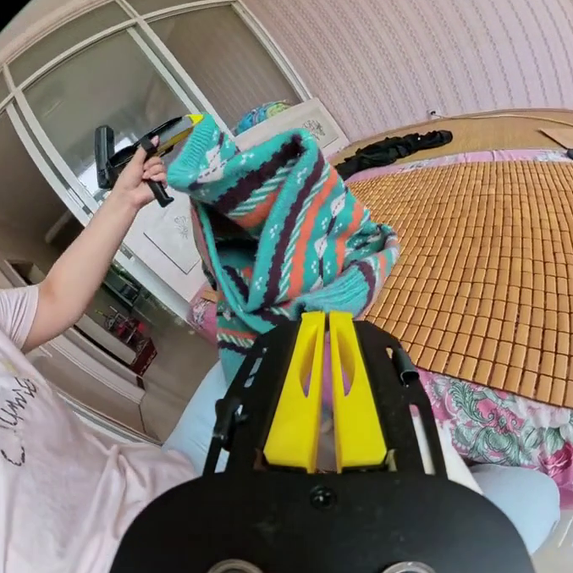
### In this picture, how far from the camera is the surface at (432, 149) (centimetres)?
about 102 centimetres

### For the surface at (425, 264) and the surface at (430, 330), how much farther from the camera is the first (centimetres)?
about 12 centimetres

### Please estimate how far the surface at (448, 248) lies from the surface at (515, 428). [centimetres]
about 45 centimetres

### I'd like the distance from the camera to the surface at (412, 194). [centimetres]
about 81 centimetres

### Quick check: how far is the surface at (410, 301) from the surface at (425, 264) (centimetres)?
about 12 centimetres

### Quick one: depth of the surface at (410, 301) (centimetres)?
about 49 centimetres

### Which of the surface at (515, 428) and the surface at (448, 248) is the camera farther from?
the surface at (448, 248)

